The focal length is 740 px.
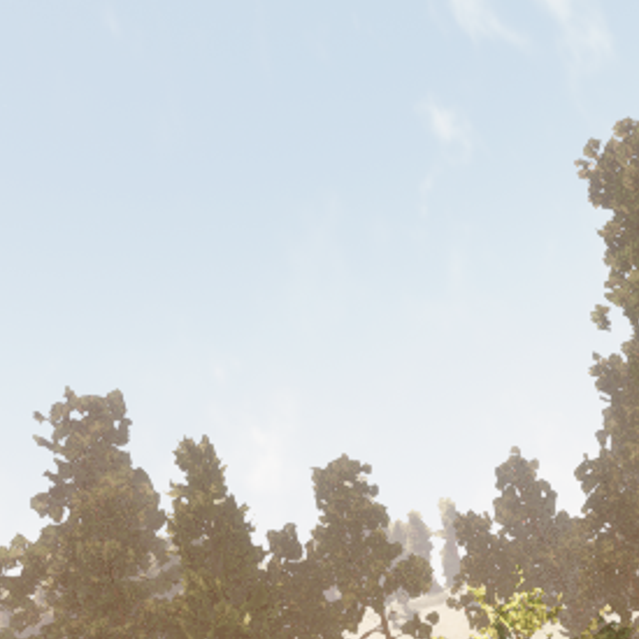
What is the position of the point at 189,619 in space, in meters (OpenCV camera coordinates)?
(-9.27, 22.55, 55.81)

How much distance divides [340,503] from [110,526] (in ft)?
61.4

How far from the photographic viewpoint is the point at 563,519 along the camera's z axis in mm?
71002

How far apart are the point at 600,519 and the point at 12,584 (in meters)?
48.0

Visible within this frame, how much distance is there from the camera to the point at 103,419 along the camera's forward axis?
7321cm

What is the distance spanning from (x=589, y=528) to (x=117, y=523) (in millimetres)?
38255

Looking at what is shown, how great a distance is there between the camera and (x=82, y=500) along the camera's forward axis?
61.4m

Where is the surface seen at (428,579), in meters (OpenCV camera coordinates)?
(9.77, 23.19, 62.90)

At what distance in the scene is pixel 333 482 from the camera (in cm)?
6805

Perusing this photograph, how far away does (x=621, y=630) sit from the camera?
101ft

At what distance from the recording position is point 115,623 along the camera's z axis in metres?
57.8

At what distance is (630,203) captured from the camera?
64.7 m

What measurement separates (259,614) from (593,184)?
4981cm

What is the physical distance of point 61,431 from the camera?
72488mm

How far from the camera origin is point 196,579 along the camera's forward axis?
56.4 metres

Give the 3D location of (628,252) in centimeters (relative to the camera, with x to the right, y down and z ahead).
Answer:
(2710, -573, 6198)
